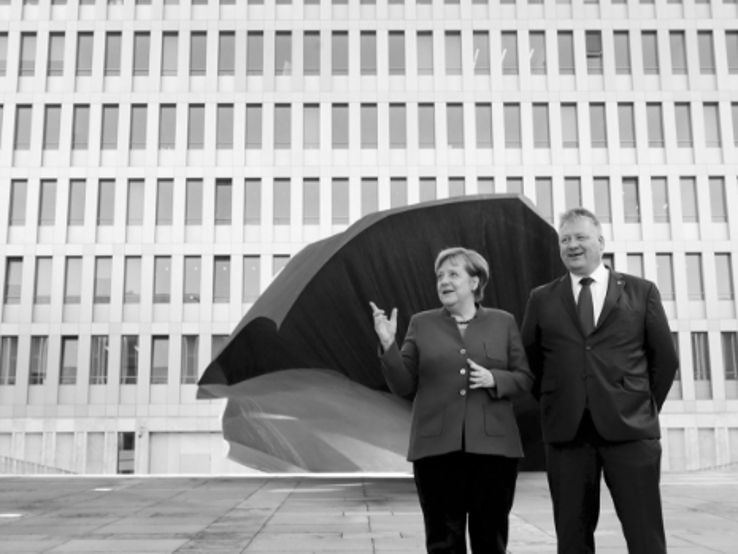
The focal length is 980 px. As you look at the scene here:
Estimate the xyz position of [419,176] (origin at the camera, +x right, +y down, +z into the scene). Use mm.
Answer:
(2265, -4424, 43508)

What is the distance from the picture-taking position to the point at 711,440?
133 feet

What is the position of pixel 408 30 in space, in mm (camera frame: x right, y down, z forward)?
(1842, -11279, 45275)

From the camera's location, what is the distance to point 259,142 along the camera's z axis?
4435 centimetres

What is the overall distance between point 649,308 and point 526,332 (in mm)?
554

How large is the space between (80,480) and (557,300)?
1706 centimetres

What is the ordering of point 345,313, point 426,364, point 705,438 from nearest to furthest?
point 426,364 → point 345,313 → point 705,438

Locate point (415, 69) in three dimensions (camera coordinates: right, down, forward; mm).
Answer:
(2107, -9420, 44680)

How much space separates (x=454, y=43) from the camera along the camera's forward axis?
4521cm

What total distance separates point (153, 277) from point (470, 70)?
1686 cm

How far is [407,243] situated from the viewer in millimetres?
15587

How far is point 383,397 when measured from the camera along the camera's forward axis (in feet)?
54.0

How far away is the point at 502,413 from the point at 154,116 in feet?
140

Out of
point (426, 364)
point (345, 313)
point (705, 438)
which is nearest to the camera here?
point (426, 364)

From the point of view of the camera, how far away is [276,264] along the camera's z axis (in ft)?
142

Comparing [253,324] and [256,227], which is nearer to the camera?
[253,324]

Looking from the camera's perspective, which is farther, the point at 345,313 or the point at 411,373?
the point at 345,313

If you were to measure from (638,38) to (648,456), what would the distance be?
143 ft

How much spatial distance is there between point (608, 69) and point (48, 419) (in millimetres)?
28973

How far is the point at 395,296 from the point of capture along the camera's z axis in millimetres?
15966

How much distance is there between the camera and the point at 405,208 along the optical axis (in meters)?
15.7

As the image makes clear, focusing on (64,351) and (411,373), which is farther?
(64,351)

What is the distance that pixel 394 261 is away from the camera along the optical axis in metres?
15.8
